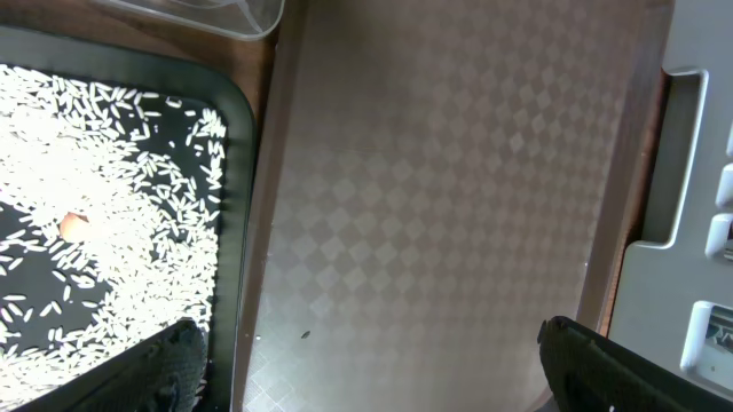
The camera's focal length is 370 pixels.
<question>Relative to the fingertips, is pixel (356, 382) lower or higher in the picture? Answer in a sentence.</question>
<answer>Pixel (356, 382) is lower in the picture.</answer>
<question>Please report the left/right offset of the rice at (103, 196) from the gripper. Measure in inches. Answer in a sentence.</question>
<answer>Measured left/right from the fingertips, the rice at (103, 196) sits 4.8 in to the left.</answer>
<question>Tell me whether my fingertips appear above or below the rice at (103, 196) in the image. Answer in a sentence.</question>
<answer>The fingertips appear below the rice at (103, 196) in the image.</answer>
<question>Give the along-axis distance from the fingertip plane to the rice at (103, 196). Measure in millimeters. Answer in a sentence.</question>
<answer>Moving straight along its axis, the tool tip reaches the level of the rice at (103, 196) after 84 mm.</answer>
